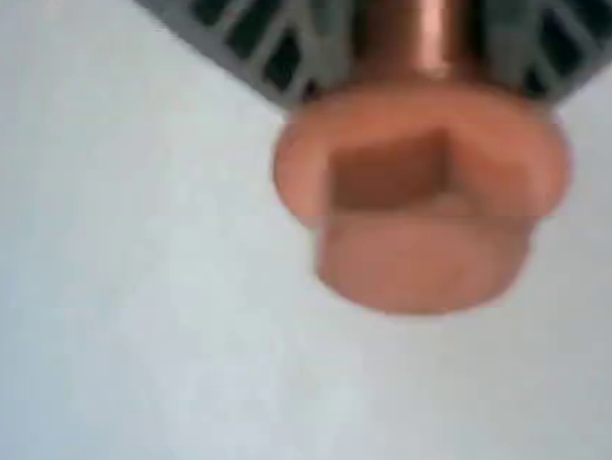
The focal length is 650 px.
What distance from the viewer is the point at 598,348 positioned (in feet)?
0.463

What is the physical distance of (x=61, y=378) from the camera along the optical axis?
5.24 inches

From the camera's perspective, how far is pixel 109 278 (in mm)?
126

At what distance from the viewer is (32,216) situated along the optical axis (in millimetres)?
120

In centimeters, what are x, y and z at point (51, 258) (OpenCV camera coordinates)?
(-5.0, 0.5, 12.3)

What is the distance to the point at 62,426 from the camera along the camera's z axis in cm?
13.7

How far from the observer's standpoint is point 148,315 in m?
0.130

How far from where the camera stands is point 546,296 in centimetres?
13.6

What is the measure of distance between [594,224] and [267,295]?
0.063 meters

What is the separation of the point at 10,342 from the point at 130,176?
0.147 feet

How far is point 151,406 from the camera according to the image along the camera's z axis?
0.452 feet

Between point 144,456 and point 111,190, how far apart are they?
0.204 feet

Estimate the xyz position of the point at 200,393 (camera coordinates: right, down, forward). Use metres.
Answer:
(-0.023, 0.035, 0.138)

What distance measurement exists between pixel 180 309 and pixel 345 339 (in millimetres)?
35
